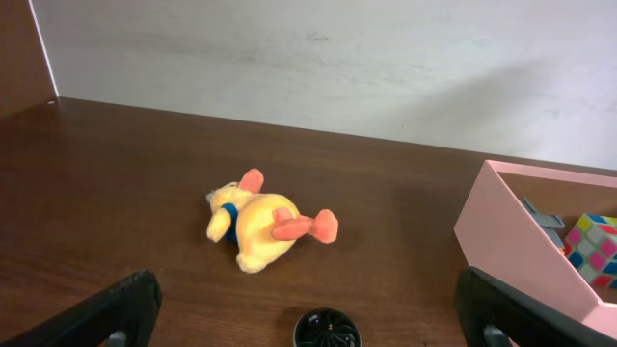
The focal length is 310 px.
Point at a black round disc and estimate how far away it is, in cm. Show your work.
Location: (324, 328)
Edges: (295, 327), (355, 327)
Size in pixels = 355 - 295 = 60 px
Real size ~ 4.7 cm
Depth = focal length * real size / size in pixels = 310 * 4.7 / 60 = 24.3 cm
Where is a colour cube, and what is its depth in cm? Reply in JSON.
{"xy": [590, 242], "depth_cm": 33.0}
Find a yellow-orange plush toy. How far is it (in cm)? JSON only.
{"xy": [257, 220], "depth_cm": 29.8}
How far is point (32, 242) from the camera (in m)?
0.311
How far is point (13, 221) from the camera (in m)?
0.333
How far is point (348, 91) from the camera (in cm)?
57.9
